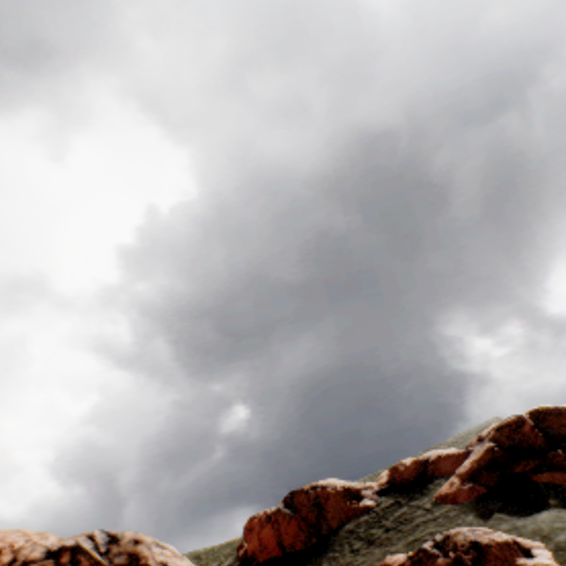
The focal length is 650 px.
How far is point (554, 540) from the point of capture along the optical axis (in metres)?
23.1

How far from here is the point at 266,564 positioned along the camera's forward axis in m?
33.9

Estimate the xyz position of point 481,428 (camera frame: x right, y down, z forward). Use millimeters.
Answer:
(11949, 9161, 38198)

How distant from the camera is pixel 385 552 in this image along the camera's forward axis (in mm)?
28504

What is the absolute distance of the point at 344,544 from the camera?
31.3 m

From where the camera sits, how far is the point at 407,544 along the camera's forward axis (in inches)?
1108

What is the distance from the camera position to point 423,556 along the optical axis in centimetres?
2325

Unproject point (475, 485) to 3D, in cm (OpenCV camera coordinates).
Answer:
(907, 985, 2965)

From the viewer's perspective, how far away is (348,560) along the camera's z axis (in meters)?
29.5

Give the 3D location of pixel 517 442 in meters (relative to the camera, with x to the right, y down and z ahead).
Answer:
(11.74, 8.30, 31.57)

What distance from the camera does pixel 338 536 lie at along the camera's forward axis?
32580mm

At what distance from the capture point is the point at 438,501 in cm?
3064
